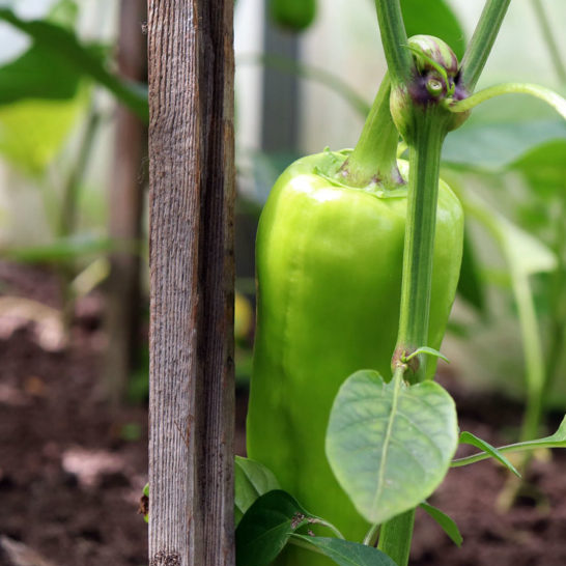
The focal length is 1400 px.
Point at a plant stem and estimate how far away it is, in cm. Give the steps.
Position in the image: (420, 238)
Edge pixels: (412, 374), (428, 116)
Apparent span = √((428 − 412)² + (374 − 116)²) = 258 px
Real span ≈ 6.9 cm
Distance from the camera = focal length × real span ÷ apparent span = 1400 × 6.9 ÷ 258 = 37.4 cm
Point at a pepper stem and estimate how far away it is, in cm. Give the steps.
Position in the image: (374, 147)
Edge pixels: (366, 186), (388, 75)
Apparent span = √((388 − 366)² + (186 − 75)²) = 113 px
Real span ≈ 3.2 cm
Distance from the camera = focal length × real span ÷ apparent span = 1400 × 3.2 ÷ 113 = 39.6 cm
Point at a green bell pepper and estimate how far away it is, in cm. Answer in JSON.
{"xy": [329, 334], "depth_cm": 38.8}
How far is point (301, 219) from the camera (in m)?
0.381
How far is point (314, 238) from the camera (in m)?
0.380
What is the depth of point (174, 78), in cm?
37.5
